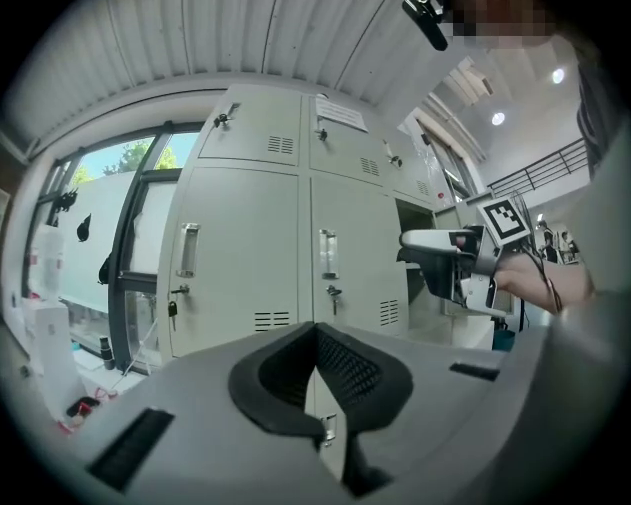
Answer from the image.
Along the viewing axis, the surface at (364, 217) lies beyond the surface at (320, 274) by 7.0cm.
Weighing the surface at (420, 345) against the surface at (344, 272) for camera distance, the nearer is the surface at (420, 345).
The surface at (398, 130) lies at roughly 60.2cm from the camera.
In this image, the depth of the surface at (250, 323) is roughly 26.5cm.
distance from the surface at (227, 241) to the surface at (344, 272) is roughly 26.4cm
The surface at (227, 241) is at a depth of 28.0cm.
